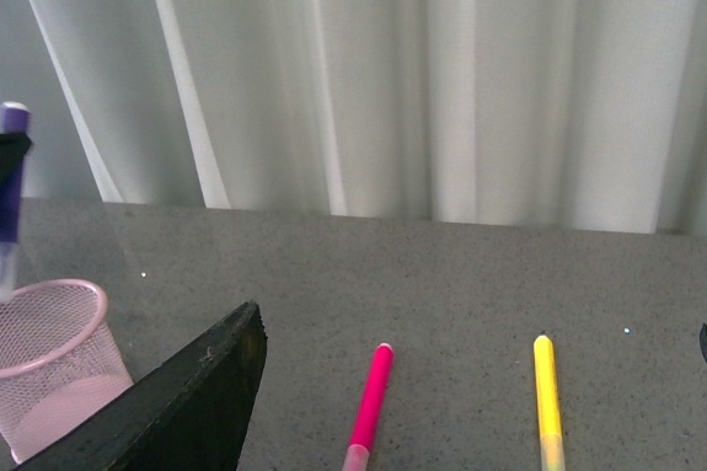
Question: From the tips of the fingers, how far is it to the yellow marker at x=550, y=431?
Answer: 35.8 centimetres

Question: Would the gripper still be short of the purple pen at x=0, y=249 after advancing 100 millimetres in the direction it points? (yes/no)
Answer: yes

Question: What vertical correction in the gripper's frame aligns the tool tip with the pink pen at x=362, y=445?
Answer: down: 28.5 centimetres

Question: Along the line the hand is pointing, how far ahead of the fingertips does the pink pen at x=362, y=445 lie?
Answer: 18.5 centimetres

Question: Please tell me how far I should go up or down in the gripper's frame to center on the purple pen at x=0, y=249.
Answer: down: 14.2 centimetres

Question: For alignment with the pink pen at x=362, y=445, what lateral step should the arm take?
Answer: left: 6.3 centimetres

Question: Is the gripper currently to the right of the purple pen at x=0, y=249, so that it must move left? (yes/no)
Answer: yes

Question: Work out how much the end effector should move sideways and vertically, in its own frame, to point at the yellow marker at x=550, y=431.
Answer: right: 7.9 centimetres, down: 28.6 centimetres

